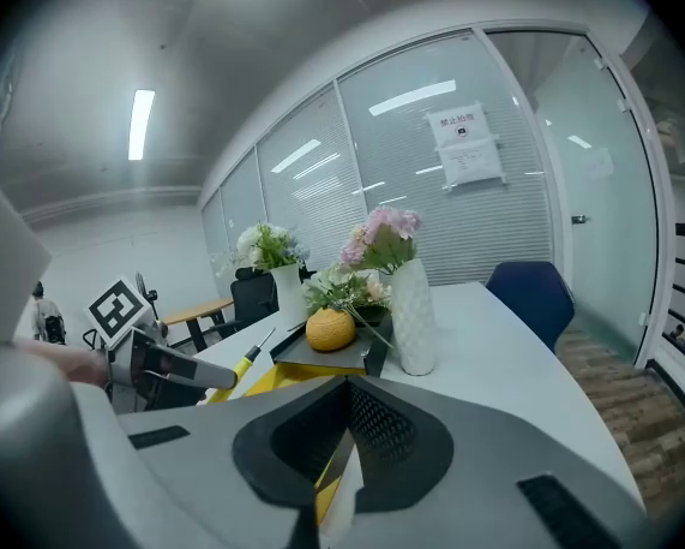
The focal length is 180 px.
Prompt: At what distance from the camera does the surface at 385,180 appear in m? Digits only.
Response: 1.096

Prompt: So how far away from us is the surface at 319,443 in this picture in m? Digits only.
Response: 0.069

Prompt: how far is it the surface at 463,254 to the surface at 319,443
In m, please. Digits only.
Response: 1.125

